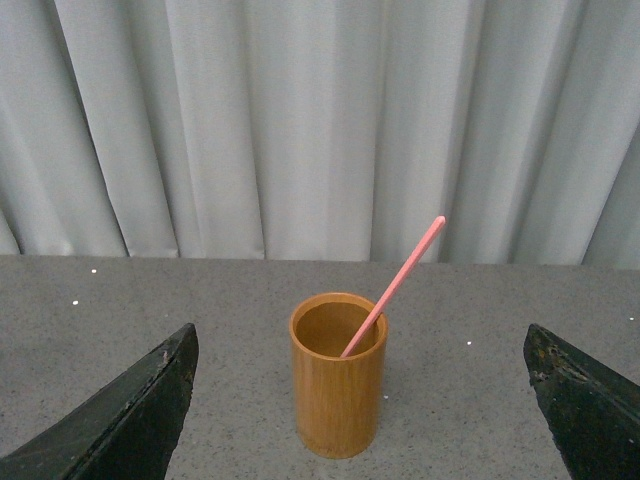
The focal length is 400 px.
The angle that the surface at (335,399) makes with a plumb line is 1 deg.
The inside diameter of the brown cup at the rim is 7 cm.
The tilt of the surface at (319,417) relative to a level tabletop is 90 deg.
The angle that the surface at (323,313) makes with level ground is 86 deg.
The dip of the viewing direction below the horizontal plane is 31 deg.
